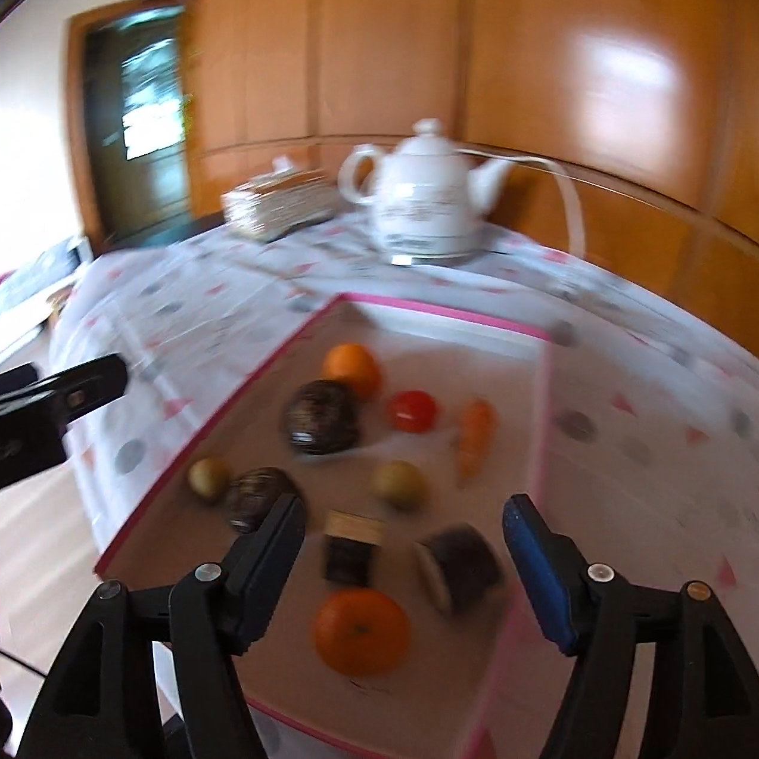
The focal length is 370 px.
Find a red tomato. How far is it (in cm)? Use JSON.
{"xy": [412, 410], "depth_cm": 21.8}
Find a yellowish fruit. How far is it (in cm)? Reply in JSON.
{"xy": [210, 475], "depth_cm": 17.4}
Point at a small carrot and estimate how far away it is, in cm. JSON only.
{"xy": [478, 418], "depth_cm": 21.8}
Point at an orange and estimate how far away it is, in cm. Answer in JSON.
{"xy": [363, 631], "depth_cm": 11.3}
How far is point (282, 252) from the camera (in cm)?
48.1
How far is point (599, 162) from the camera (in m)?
0.346
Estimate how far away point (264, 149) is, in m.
0.755
